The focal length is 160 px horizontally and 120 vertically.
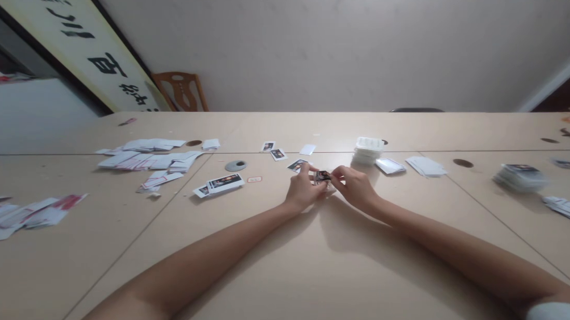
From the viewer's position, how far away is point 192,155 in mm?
593

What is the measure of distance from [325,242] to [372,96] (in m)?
2.022

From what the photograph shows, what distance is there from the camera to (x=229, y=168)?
526 mm

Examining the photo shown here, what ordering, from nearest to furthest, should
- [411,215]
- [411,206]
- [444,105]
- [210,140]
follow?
[411,215] < [411,206] < [210,140] < [444,105]

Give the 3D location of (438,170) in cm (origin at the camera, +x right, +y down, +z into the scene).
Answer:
(46.0, 4.2, 42.5)

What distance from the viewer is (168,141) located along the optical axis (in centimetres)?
67.4

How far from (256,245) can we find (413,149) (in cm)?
62.3

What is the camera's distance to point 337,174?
0.345 m

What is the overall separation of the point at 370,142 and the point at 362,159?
0.226 ft

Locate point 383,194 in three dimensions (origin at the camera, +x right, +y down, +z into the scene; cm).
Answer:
(23.9, 11.4, 37.1)

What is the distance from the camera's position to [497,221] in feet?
0.910

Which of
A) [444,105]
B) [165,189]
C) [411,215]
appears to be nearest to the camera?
[411,215]

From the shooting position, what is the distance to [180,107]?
2.056m

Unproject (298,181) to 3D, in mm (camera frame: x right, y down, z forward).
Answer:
(31, 58, 343)

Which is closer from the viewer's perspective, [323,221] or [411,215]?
[411,215]

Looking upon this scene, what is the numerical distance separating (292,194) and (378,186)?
0.236 metres

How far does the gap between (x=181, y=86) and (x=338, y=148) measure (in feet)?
6.628

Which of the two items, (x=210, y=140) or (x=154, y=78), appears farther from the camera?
(x=154, y=78)

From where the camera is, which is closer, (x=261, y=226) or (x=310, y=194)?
(x=261, y=226)

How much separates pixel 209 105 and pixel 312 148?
1.836 metres

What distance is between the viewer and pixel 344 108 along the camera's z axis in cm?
173.6

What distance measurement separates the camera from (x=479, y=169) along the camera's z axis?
42.0 cm

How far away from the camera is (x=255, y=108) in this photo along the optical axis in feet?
6.184
